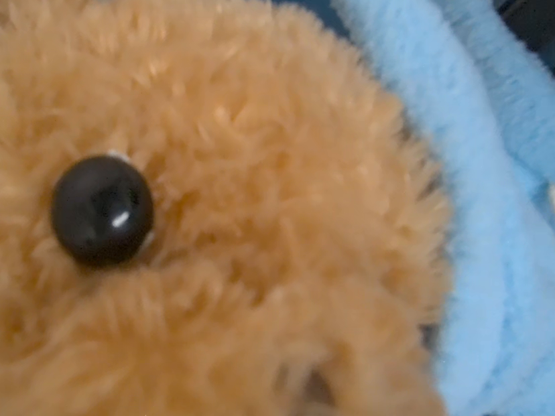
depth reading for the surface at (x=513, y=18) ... 14.5 centimeters
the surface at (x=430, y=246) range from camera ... 8.6 centimeters
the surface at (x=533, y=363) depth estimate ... 10.6 centimeters
